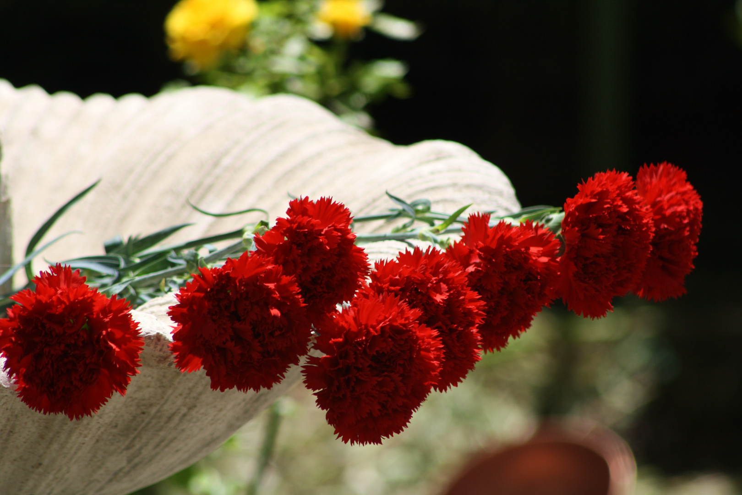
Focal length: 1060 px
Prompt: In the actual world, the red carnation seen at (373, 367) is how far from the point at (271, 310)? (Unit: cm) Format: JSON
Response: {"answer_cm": 4.9}

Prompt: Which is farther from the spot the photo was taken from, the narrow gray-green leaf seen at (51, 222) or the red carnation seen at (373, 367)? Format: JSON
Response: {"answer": "narrow gray-green leaf"}

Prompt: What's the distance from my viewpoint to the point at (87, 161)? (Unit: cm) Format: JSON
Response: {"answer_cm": 74.8}

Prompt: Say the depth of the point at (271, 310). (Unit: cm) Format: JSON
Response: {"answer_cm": 43.6}

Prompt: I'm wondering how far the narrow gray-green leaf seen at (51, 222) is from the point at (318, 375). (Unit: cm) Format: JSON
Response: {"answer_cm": 19.9}

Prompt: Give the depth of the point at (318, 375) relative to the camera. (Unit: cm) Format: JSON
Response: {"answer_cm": 44.9}

